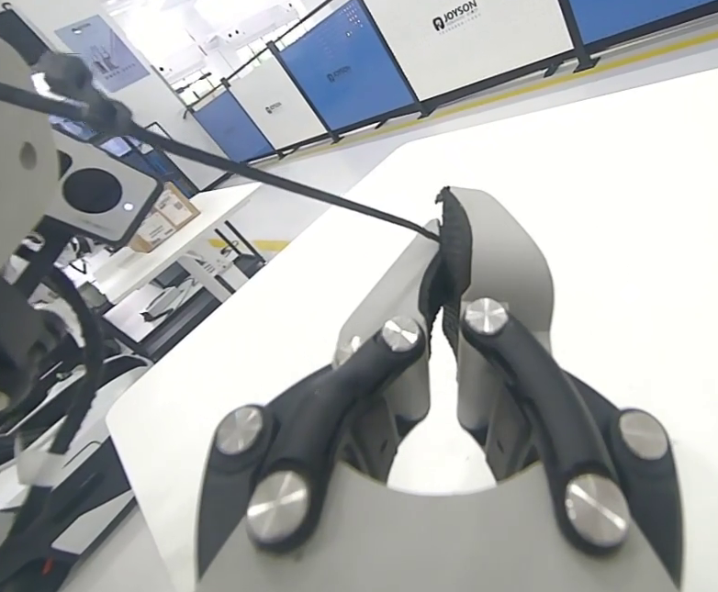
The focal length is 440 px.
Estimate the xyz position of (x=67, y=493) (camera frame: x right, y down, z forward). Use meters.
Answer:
(-0.893, 0.602, 1.682)

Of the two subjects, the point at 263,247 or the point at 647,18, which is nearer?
the point at 647,18

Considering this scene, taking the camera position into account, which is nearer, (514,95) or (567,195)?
(567,195)

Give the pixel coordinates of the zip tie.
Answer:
[269, 173]

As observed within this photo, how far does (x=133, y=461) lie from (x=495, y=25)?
8.425 feet

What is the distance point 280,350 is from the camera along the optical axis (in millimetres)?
443

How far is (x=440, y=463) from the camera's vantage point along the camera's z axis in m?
0.242

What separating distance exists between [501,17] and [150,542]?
9.067 feet

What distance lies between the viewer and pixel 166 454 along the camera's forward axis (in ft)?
1.398

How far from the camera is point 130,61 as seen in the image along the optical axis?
15.047 feet

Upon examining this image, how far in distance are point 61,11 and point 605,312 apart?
577.2cm

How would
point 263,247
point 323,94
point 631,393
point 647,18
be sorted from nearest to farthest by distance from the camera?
point 631,393 → point 647,18 → point 263,247 → point 323,94

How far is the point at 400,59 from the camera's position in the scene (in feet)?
8.813

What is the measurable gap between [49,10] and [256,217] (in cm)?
323.3

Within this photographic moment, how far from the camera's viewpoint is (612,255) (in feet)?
0.846

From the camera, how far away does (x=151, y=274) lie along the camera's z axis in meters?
1.471

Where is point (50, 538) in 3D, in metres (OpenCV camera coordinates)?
(-0.931, 0.735, 1.694)

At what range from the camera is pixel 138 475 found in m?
0.425
